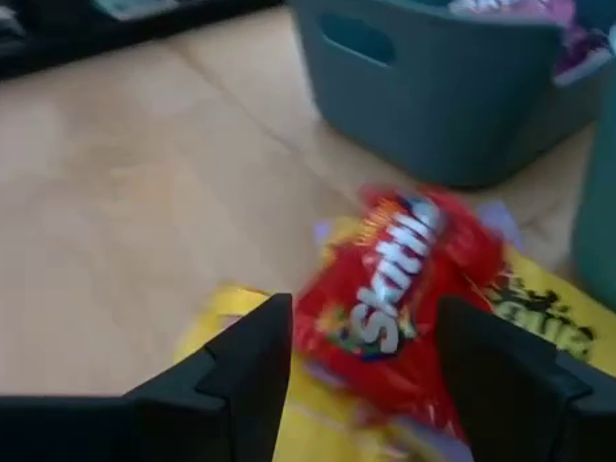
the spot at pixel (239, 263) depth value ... 17 cm.
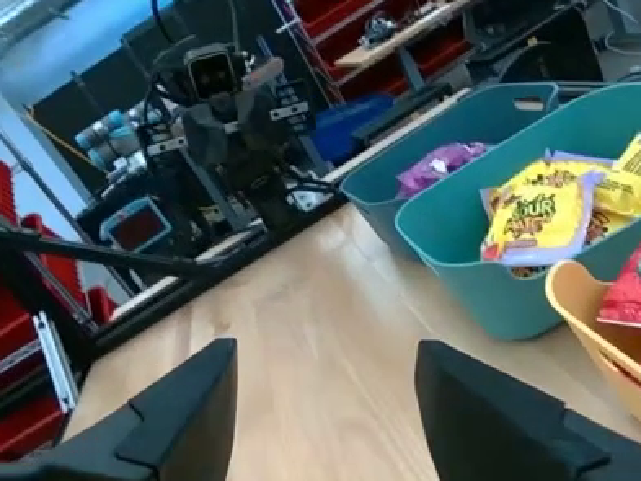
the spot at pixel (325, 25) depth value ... 339 cm.
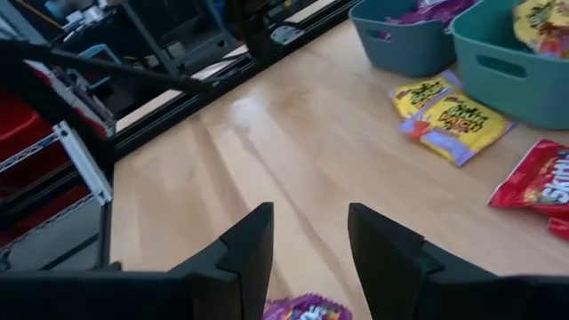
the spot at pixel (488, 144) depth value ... 27 cm.
